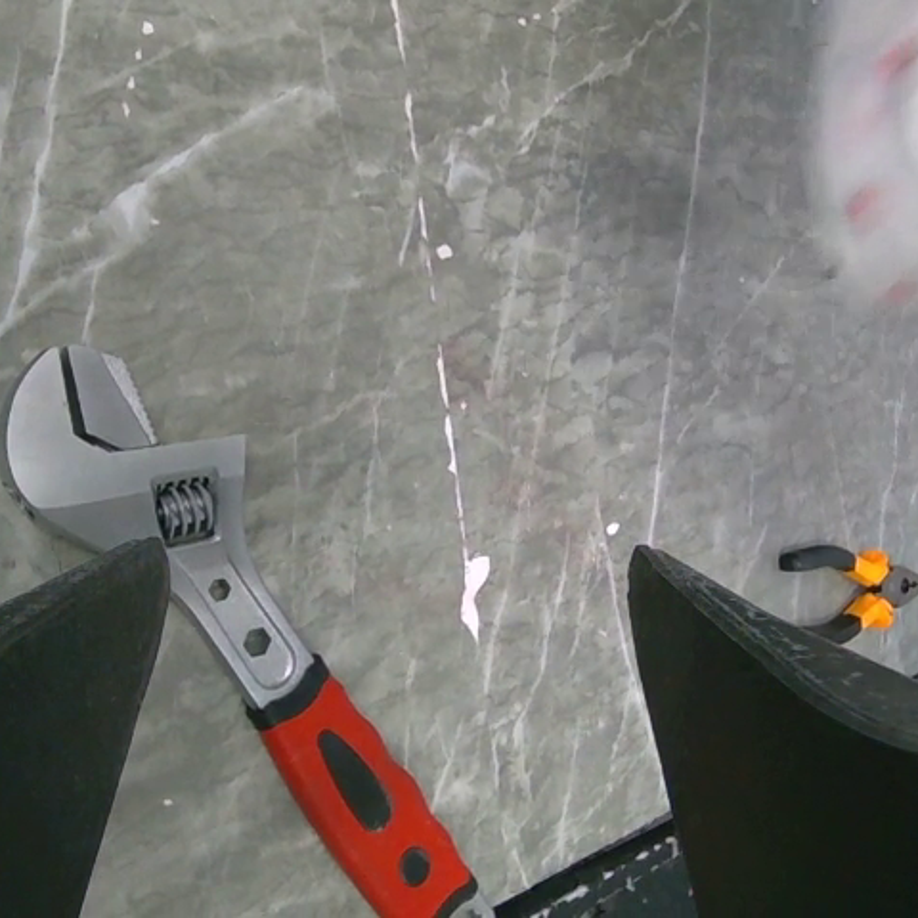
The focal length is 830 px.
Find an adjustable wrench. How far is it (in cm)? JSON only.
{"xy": [117, 488], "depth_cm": 23.1}
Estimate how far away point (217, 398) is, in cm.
26.7
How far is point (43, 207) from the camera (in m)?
0.239
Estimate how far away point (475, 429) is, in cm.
32.8
